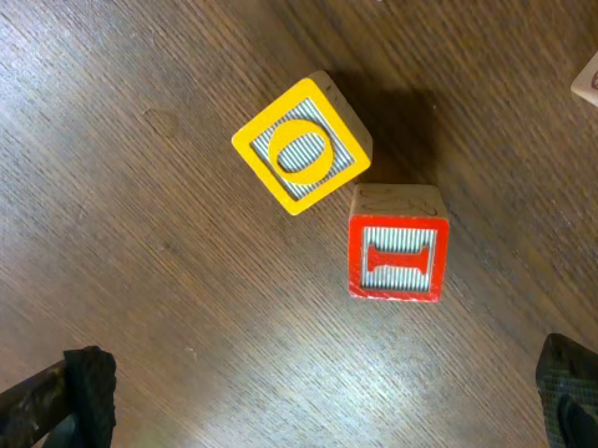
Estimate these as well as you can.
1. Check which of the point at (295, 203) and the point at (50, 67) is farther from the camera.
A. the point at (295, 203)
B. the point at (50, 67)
B
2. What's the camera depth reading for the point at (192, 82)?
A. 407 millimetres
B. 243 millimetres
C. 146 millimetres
C
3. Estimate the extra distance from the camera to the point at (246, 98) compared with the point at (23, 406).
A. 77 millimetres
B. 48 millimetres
A
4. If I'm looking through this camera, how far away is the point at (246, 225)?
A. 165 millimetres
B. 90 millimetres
A
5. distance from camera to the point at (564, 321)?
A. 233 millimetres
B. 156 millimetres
B
